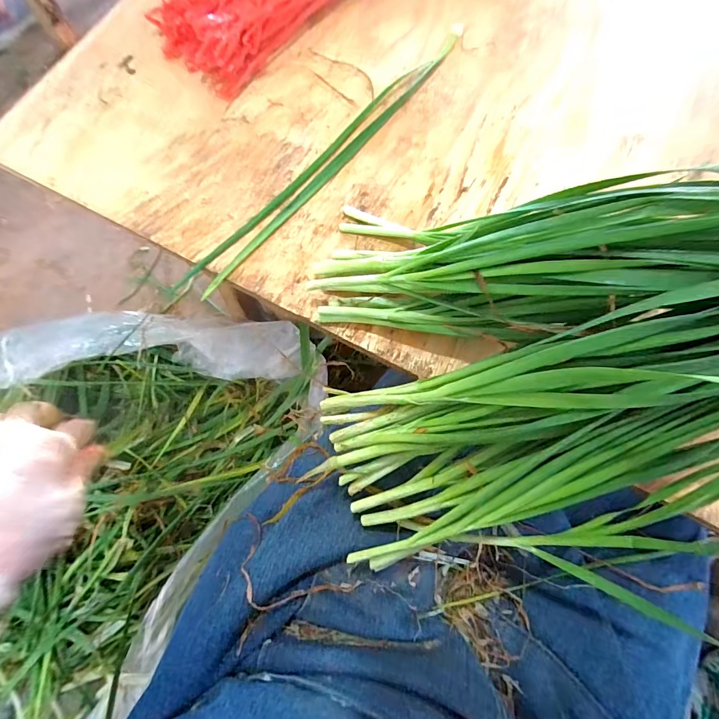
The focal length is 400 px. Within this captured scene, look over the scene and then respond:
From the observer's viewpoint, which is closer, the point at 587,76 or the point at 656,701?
the point at 656,701

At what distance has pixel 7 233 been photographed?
93.6cm

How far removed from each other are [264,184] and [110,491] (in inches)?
16.22

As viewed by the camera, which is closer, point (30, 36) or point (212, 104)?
point (212, 104)

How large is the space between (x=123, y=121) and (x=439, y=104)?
266 millimetres

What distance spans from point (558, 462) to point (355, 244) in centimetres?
20.0

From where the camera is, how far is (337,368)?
759mm

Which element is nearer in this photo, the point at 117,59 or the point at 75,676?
the point at 117,59

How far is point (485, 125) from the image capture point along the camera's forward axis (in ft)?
1.073

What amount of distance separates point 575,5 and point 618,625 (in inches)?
20.75

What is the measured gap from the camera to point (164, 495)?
45.9 centimetres

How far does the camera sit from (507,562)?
336mm

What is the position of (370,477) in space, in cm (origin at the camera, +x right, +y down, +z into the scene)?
(0.8, 8.2, 27.4)

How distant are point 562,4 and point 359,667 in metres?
0.566

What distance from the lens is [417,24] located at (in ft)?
1.184

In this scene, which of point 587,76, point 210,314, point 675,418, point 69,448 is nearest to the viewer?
point 675,418

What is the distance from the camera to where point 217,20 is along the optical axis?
319 millimetres

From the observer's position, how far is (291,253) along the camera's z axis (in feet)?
0.975

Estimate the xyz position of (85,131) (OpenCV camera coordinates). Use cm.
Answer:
(-22.5, -18.7, 32.5)

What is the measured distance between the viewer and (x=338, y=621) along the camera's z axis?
0.275 meters

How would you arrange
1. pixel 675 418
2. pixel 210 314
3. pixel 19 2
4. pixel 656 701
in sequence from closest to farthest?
pixel 675 418 → pixel 656 701 → pixel 210 314 → pixel 19 2

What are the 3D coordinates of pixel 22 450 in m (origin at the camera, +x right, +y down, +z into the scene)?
(-0.179, 0.049, 0.211)

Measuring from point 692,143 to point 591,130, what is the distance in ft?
0.272
